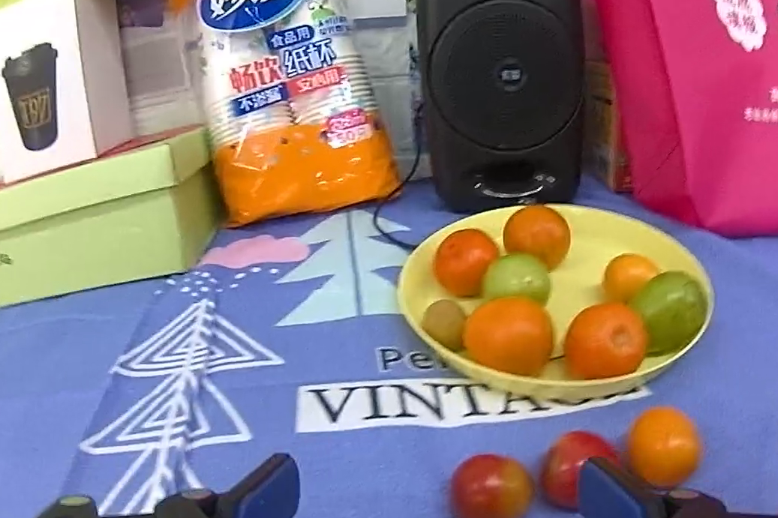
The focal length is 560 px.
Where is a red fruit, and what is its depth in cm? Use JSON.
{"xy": [560, 455], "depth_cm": 20.5}
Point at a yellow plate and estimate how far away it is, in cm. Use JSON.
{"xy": [602, 235], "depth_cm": 38.0}
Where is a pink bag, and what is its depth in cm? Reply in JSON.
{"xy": [743, 46], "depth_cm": 35.9}
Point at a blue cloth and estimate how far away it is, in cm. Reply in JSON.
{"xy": [130, 394], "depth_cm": 26.5}
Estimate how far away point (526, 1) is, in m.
0.360
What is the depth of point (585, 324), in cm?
25.8
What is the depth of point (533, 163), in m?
0.428
